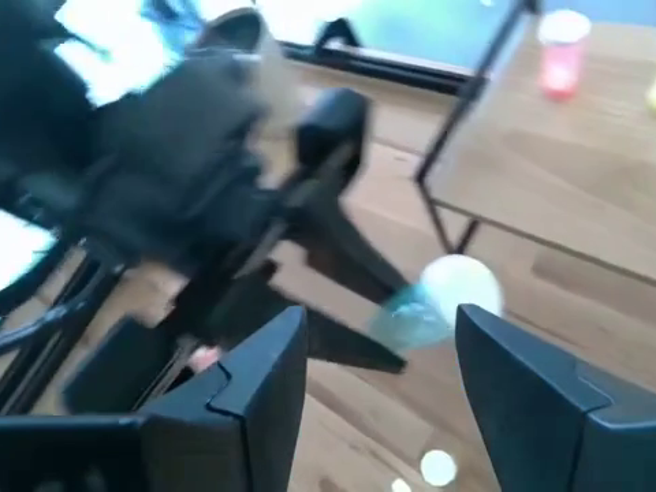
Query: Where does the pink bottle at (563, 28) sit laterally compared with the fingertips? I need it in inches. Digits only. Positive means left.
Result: -5.4
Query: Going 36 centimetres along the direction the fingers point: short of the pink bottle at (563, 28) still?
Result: no
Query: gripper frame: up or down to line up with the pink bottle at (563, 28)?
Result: up
